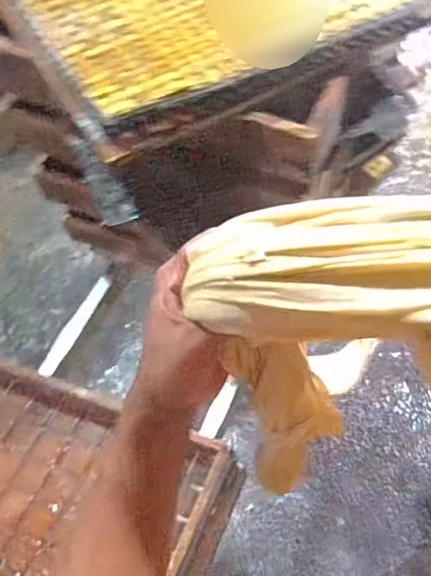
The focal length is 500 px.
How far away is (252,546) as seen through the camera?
4.307 ft

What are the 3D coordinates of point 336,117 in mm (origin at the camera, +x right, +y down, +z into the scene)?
(174, -233, 699)

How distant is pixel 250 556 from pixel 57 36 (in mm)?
1219

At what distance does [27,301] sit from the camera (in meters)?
1.981

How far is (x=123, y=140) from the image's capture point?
25.07 inches

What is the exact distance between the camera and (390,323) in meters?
0.282

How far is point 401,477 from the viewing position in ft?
4.437

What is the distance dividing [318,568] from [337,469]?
0.269 meters

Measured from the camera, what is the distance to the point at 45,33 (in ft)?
2.462

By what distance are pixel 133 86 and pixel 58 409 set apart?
564mm

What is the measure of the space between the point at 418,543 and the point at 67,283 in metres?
1.468

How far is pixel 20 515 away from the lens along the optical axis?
857 mm

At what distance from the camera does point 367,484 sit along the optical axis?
1.374 m

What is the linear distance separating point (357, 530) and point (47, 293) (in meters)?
1.346

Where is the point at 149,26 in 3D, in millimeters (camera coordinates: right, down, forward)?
(-77, -345, 736)

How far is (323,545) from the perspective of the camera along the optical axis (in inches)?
51.07

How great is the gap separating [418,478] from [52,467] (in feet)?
3.245

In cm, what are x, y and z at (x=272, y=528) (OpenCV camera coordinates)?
(16.4, 66.8, 133.4)
